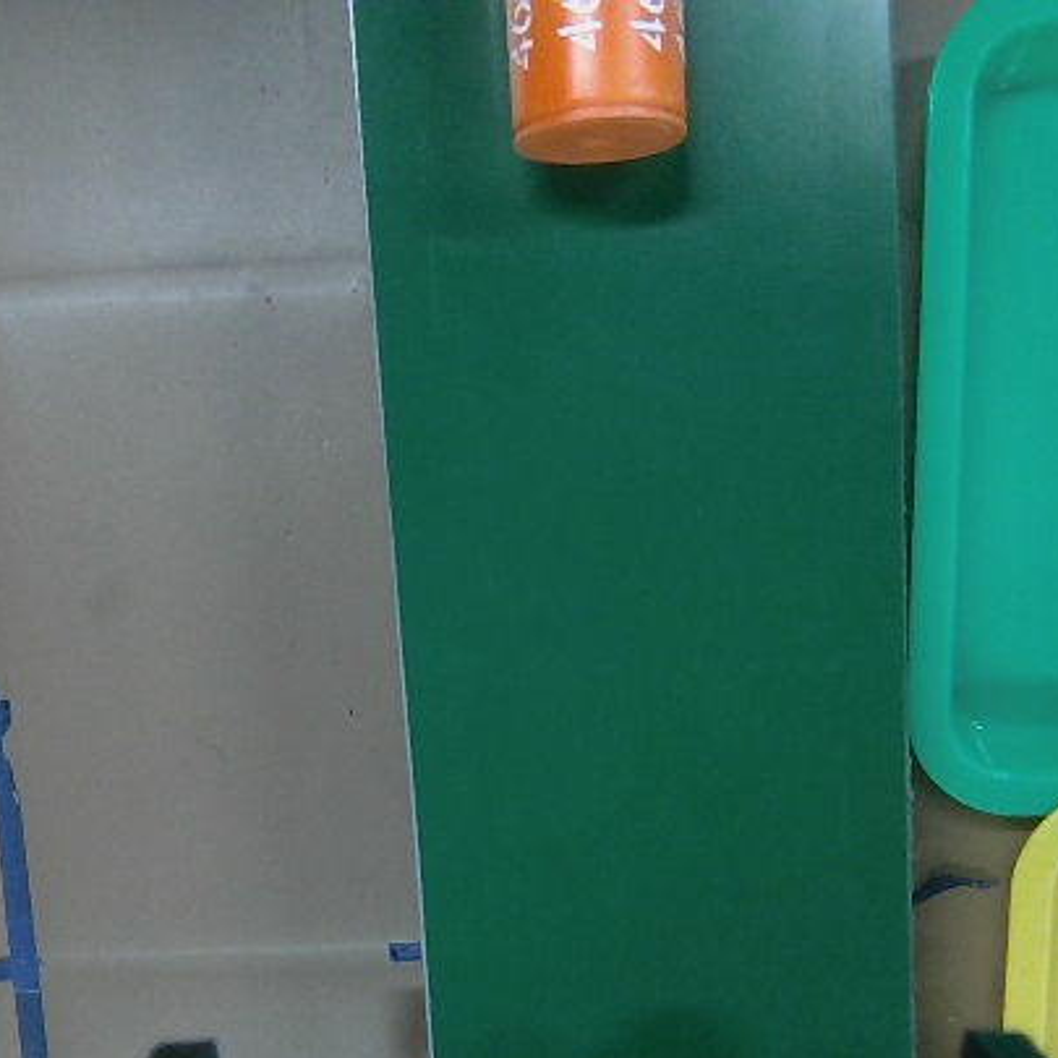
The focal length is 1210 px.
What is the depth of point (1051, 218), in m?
0.400
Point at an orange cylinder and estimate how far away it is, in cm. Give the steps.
Location: (596, 64)
Edges: (513, 82), (683, 82)
Apparent size = 683 − 513 = 170 px
True size ≈ 4.4 cm
Distance = focal length × true size ÷ apparent size = 1210 × 4.4 ÷ 170 = 31.3 cm
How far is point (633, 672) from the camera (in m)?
0.357
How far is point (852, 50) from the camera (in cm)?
32.9
